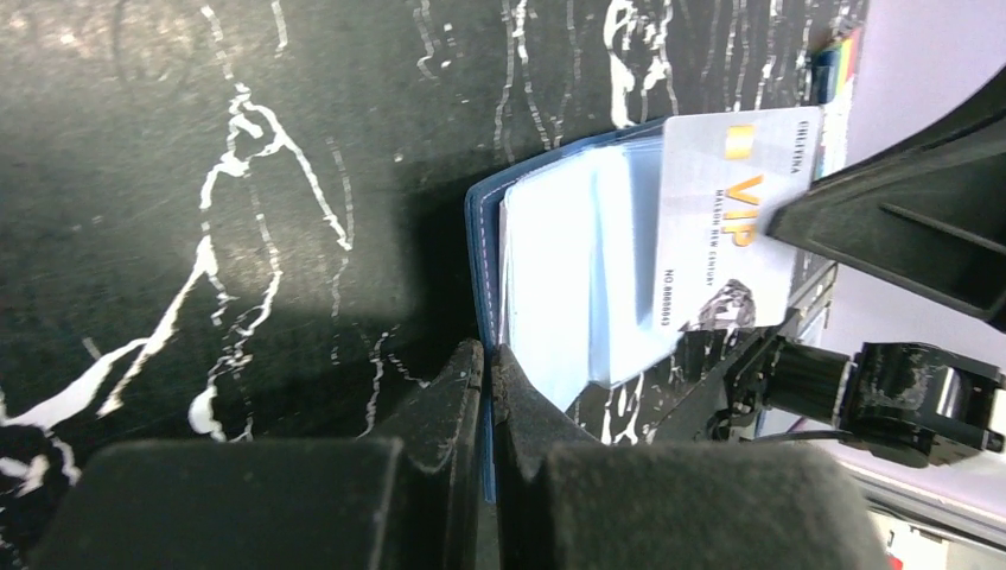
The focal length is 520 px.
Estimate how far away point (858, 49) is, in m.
0.501
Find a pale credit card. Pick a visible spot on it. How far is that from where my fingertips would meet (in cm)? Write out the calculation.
Where the fingertips would meet: pixel (485, 351), depth ≈ 14.9 cm
Pale credit card: pixel (738, 154), depth ≈ 17.9 cm
Forward = object depth - fingertip depth = 17.9 - 14.9 = 3.0 cm
Right of the fingertips ≈ 8.8 cm
Down from the fingertips ≈ -6.5 cm
Distance = √(forward² + right² + down²) = √(3.0² + 8.8² + (-6.5)²) = 11.3 cm
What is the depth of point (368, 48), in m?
0.119
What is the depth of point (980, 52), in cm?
52.0
